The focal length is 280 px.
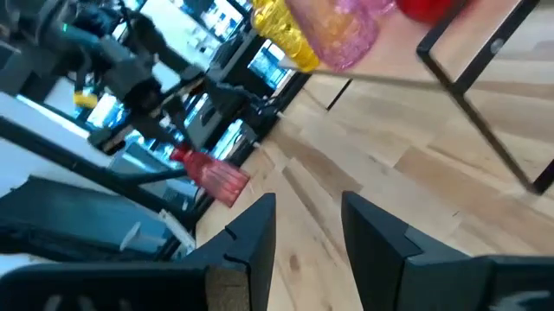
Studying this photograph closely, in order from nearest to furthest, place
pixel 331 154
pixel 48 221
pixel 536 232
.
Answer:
pixel 536 232, pixel 331 154, pixel 48 221

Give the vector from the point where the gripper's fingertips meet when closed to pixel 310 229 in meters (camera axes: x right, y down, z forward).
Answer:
(0.031, 0.095, 0.327)

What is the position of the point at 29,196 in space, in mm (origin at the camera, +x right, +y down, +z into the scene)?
(-2573, 411, 2815)

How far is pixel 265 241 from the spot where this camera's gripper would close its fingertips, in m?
0.04

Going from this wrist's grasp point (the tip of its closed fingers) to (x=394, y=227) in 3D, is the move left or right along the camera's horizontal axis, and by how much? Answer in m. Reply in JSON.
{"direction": "right", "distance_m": 0.019}

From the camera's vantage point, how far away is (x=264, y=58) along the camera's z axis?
1.17 m

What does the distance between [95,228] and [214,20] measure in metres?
2.52

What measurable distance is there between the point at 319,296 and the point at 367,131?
0.26m

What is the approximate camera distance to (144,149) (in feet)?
6.68

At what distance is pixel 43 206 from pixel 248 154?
3.08 m

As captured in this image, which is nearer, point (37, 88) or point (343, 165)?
point (343, 165)

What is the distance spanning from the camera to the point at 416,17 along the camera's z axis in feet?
0.73

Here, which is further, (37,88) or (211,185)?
(37,88)

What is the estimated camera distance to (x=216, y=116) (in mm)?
1177

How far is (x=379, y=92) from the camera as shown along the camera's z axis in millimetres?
493

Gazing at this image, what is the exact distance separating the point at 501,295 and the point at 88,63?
436 millimetres

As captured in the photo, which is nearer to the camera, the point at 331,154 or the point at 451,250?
the point at 451,250

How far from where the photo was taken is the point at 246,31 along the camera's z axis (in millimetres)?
1195

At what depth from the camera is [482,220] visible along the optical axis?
257mm

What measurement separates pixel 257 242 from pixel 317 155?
47.7 centimetres

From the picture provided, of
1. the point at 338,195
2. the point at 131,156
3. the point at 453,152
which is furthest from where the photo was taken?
the point at 131,156

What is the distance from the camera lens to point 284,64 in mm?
508

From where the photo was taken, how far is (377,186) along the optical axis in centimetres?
37.7

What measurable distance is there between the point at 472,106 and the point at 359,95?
1.190 feet

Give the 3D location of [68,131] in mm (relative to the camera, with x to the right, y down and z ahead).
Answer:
(-2492, -283, 3223)

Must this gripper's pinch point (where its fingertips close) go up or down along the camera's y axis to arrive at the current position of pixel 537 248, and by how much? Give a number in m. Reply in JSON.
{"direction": "down", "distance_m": 0.054}

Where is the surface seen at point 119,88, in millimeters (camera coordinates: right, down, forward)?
(-205, -84, 347)
